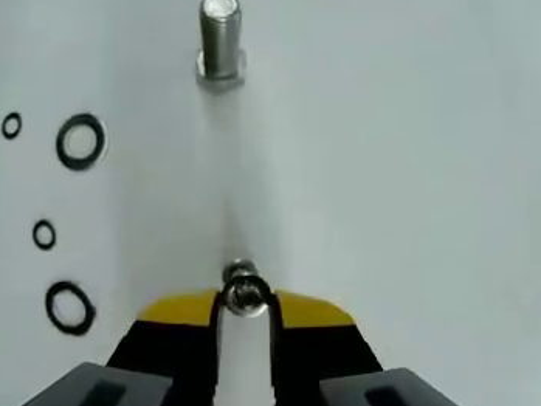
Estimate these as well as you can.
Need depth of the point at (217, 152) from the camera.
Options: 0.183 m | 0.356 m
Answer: 0.183 m
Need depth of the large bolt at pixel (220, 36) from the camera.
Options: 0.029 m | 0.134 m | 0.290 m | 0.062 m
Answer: 0.134 m
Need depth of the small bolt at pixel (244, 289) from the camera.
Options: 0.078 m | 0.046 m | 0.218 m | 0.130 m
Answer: 0.130 m
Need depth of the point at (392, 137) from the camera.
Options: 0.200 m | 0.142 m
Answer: 0.200 m
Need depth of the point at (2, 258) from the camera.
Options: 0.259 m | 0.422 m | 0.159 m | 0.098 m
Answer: 0.159 m
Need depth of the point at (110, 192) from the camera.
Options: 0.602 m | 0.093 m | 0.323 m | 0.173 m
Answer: 0.173 m
